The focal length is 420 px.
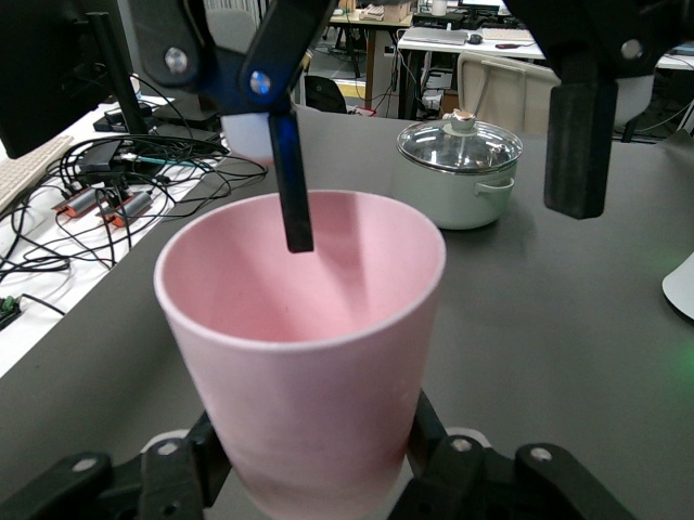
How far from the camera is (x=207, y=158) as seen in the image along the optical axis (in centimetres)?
105.8

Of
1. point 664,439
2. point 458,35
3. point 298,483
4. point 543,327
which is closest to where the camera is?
point 298,483

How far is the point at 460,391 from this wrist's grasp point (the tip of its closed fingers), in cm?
43.3

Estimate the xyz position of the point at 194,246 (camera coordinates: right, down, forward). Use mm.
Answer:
(-44, -5, 119)

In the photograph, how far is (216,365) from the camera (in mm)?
83

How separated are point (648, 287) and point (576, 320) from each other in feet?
0.579

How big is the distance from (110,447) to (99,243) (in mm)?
443

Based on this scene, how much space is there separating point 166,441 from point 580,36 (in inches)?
6.75

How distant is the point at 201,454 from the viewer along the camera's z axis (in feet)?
0.407

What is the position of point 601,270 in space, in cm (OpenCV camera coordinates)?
(45.1, 1.0, 75.1)

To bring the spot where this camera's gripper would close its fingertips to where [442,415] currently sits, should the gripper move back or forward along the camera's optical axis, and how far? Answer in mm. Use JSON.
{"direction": "forward", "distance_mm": 364}

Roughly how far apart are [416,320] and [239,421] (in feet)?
0.151

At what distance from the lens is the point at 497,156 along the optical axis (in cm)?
76.0

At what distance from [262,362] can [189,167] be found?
1037 mm

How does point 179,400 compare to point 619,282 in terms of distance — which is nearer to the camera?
point 179,400

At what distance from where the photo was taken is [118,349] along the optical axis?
1.968 ft

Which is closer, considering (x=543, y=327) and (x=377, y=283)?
(x=377, y=283)

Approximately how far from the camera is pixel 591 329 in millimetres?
641

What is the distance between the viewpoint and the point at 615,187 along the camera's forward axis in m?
0.983

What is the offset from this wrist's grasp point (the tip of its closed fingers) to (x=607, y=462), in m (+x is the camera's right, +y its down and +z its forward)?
(0.310, 0.168, 0.320)

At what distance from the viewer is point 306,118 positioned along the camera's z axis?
127.5 centimetres

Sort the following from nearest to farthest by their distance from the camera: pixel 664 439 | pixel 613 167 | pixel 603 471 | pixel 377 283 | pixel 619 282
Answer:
pixel 377 283, pixel 603 471, pixel 664 439, pixel 619 282, pixel 613 167

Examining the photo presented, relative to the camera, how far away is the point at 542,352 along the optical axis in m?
0.606

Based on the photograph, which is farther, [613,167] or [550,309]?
[613,167]

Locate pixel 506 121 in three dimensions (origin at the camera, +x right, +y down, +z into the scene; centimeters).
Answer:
(58.7, -53.6, 156.9)

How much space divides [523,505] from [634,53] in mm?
134

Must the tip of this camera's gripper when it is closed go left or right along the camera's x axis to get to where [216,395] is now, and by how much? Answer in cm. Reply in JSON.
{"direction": "left", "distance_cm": 1.9}
